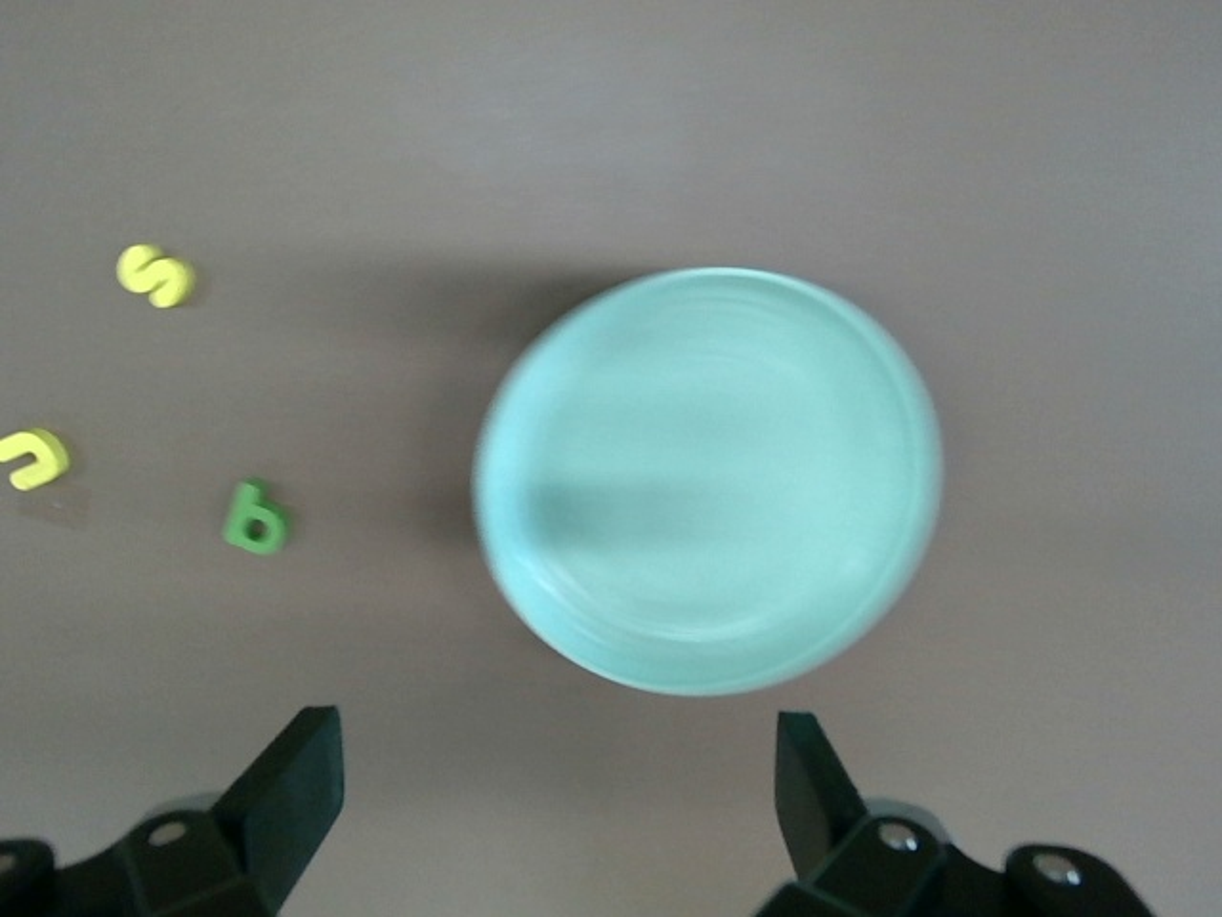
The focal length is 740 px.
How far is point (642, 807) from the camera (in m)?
0.396
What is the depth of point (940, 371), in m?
0.330
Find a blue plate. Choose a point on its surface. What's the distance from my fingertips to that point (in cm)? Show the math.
Where the fingertips would meet: at (567, 730), depth ≈ 16.4 cm
Blue plate: at (711, 457), depth ≈ 33.7 cm
Ahead = object depth − fingertip depth = 33.7 − 16.4 = 17.3 cm
Right of the fingertips ≈ 5.4 cm
Down from the fingertips ≈ -6.2 cm
Distance = √(ahead² + right² + down²) = √(17.3² + 5.4² + (-6.2)²) = 19.2 cm
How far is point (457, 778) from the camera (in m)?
0.388
